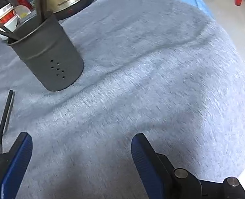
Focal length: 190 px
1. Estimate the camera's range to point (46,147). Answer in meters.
Depth: 0.209 meters.
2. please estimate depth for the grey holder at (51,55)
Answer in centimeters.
Approximately 22.9 centimeters.
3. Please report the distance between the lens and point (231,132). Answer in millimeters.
About 155 millimeters.
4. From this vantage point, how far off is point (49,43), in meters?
It's about 0.218 meters away.
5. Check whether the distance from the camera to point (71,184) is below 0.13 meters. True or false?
False
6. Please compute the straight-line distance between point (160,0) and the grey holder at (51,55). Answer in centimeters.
My estimate is 23.0 centimeters.
